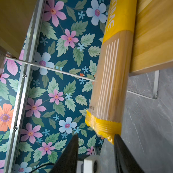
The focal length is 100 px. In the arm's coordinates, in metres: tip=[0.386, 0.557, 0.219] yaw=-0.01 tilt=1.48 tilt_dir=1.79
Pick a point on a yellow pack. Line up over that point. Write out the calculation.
Yellow pack: at (109, 83)
Where the gripper would land: (108, 141)
Gap right in the image ≈ 0.027 m
Gap up in the image ≈ 0.050 m
Image right, in the arm's axes = (cos(yaw), sin(yaw)) = (cos(-0.01), sin(-0.01)) = (1.000, -0.010)
Image up, in the arm's axes = (-sin(yaw), cos(yaw)) = (0.010, 1.000)
Move = gap right * image right + gap up * image up = 0.027 * (1.000, -0.010) + 0.050 * (0.010, 1.000) = (0.028, 0.050) m
Target = tip + move = (0.386, 0.557) + (0.028, 0.050) = (0.414, 0.607) m
Distance to move = sqrt(0.028^2 + 0.050^2) = 0.057 m
Lined up to begin with (within 0.02 m)? 0.057 >= 0.02, so no
